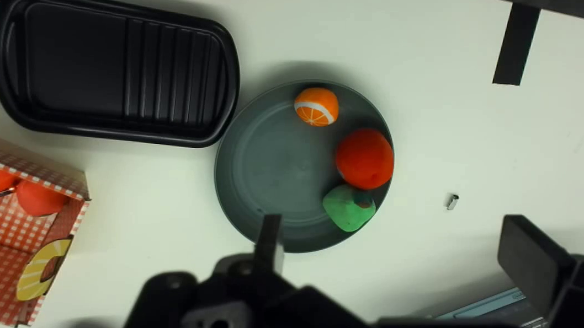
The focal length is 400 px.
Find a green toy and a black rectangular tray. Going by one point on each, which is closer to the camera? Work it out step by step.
Green toy: at (348, 207), depth ≈ 53.9 cm
Black rectangular tray: at (117, 64), depth ≈ 46.8 cm
Compare the depths: 46.8 < 53.9
Closer to the camera: black rectangular tray
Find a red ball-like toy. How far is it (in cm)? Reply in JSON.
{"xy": [365, 159], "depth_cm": 51.4}
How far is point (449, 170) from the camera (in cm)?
63.8
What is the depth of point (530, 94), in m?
0.62
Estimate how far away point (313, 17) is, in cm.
50.4
